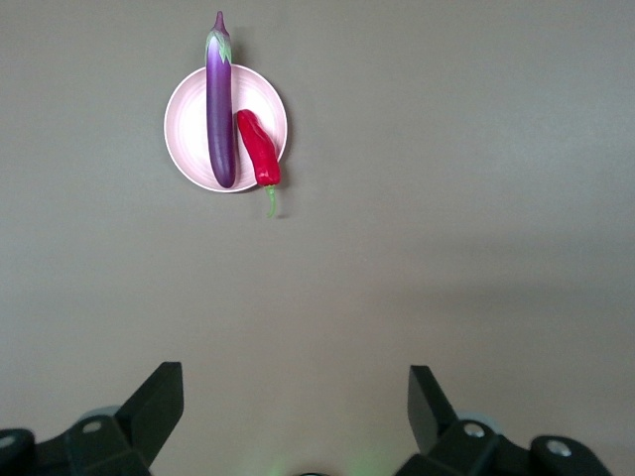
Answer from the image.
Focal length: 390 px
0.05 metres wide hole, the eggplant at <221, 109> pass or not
yep
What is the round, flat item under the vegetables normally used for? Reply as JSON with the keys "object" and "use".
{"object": "plate", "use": "holding or serving food"}
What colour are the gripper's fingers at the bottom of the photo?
The gripper's fingers are black.
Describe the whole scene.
A round plate with a long eggplant and a chili on it sits on a plain greyish surface, towards the upper left. The two fingers of a gripper reach in from the bottom corners, and the rest of the surface is mostly empty.
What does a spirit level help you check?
A spirit level helps you check whether a surface is perfectly horizontal or vertical.
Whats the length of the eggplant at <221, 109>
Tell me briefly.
Roughly 0.24 metres at its longest.
